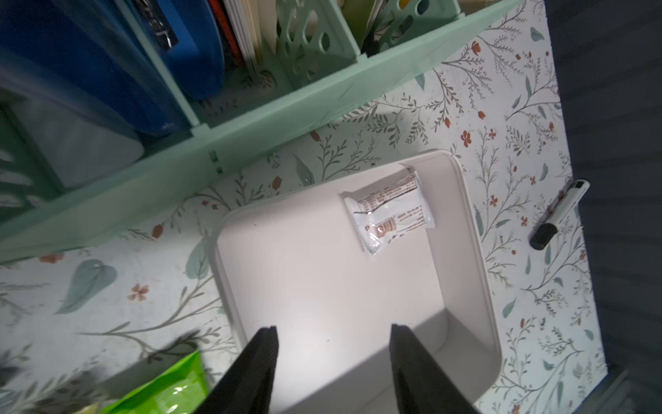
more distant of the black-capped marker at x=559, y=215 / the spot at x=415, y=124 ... black-capped marker at x=559, y=215
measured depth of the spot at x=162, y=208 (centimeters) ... 14.7
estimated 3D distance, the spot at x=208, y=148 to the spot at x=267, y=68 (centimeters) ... 11.6
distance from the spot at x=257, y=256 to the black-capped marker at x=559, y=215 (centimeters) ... 38.0
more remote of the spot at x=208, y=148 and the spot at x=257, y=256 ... spot at x=257, y=256
